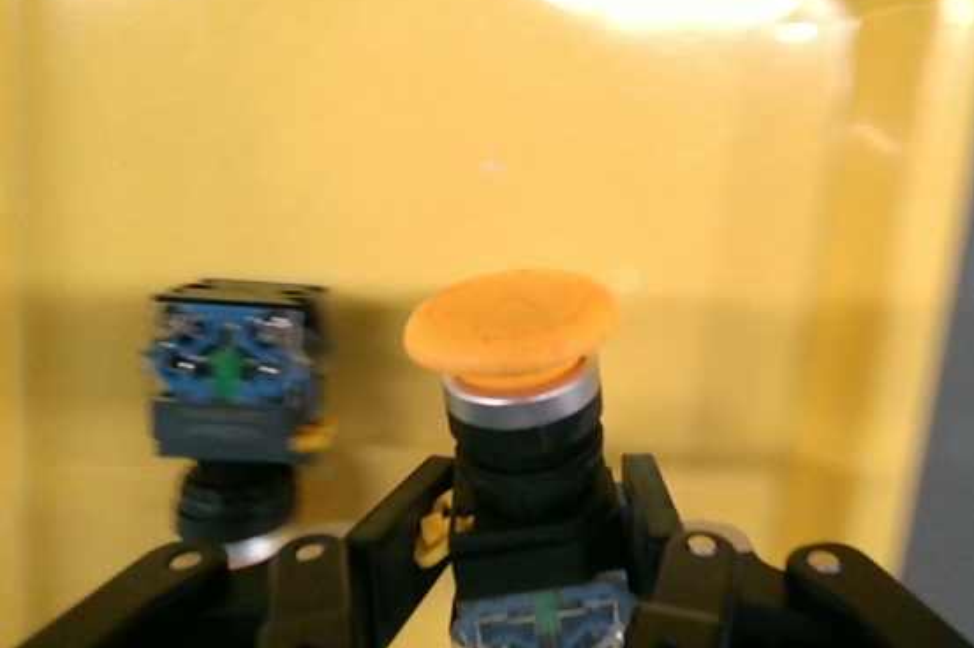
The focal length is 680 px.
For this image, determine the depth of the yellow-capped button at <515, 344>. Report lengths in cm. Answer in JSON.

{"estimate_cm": 12.2}

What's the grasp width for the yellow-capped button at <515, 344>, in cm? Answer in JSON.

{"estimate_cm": 4.0}

